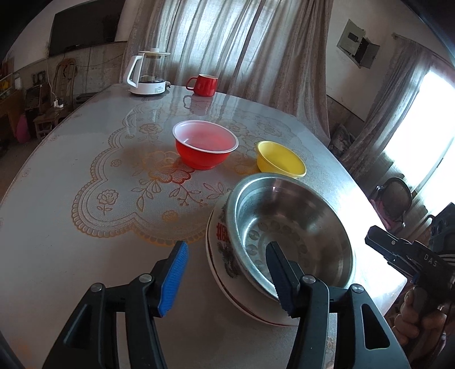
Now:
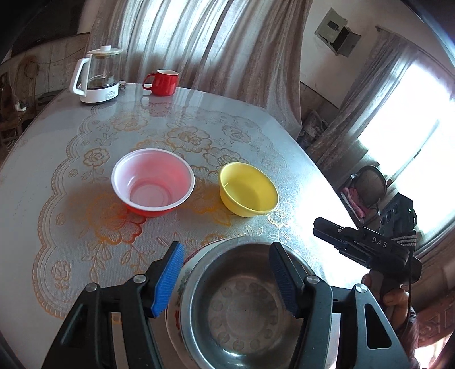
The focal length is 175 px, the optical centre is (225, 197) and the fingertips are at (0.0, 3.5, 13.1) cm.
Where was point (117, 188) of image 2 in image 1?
[177, 138]
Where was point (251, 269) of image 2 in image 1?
[285, 213]
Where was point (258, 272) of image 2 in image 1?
[291, 217]
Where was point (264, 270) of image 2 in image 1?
[297, 216]
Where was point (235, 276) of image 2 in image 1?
[271, 215]
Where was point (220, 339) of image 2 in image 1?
[256, 264]
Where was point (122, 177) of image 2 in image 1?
[181, 135]
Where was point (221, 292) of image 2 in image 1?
[257, 225]
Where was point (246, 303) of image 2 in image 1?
[280, 239]
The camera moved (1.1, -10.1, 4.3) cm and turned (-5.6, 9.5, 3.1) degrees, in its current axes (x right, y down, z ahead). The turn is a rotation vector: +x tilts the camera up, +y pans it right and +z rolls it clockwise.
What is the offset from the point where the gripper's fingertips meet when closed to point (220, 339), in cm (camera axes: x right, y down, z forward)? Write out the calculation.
Same point in image 1: (256, 264)
Lens distortion: too large to triangulate
Depth by eye: about 14.9 cm
Right of the camera: about -0.6 cm
Down from the camera: about 15.9 cm
Offset = (right, down, depth) - fingertips = (-0.6, 15.9, 14.9) - (0.0, 3.5, 13.1) = (-0.6, 12.4, 1.8) cm
Would the fingertips close on that exact spot? no
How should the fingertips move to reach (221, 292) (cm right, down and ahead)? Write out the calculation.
Same point in image 1: (257, 225)
Lens distortion: too large to triangulate
Depth by eye: about 18.7 cm
Right of the camera: about -0.6 cm
Down from the camera: about 11.3 cm
Offset = (right, down, depth) - fingertips = (-0.6, 11.3, 18.7) - (0.0, 3.5, 13.1) = (-0.6, 7.8, 5.6) cm
Would the fingertips close on that exact spot? no
